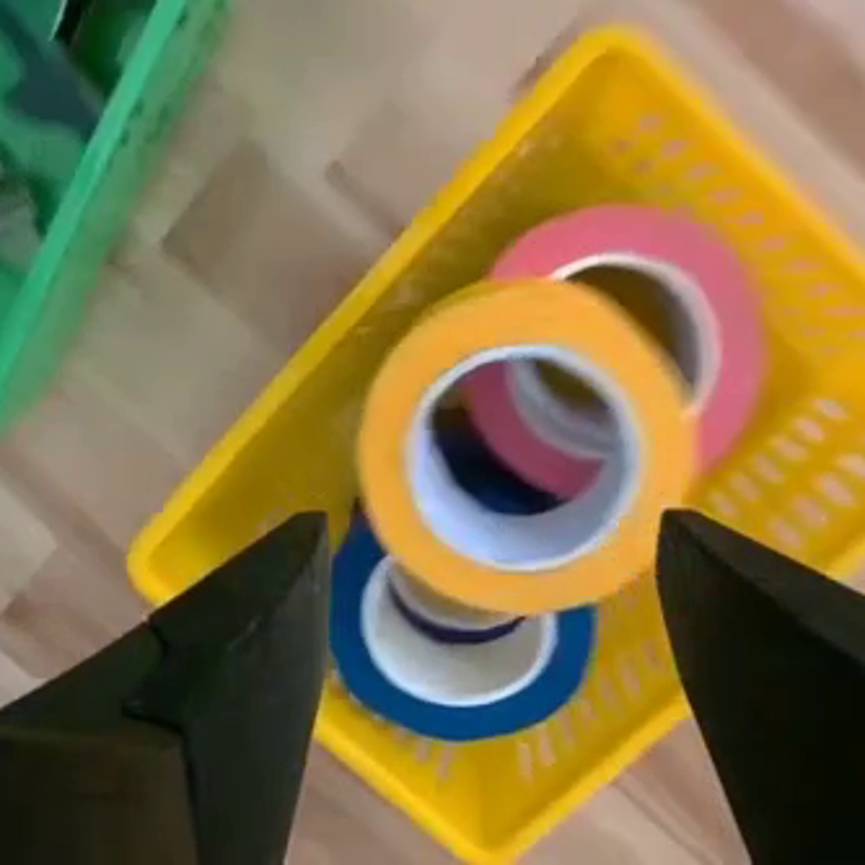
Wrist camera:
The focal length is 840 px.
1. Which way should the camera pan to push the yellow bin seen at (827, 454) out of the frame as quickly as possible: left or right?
left
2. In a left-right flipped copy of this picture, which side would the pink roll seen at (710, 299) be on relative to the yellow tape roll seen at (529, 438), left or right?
left
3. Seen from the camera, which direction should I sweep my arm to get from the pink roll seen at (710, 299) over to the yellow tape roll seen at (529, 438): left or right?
left
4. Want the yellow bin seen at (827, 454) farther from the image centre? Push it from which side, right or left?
left
